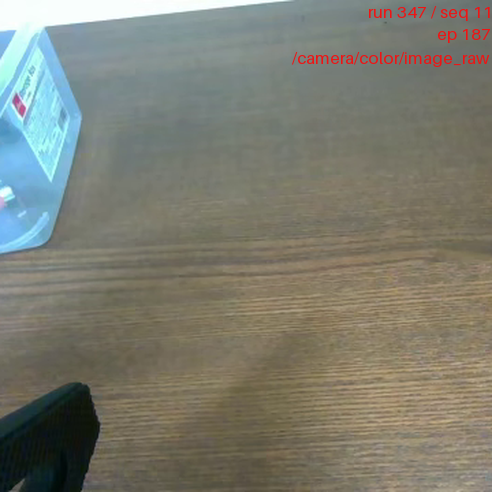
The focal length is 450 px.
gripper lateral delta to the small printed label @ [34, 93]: Left by 18.2 cm.
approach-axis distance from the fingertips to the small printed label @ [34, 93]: 23.5 cm.
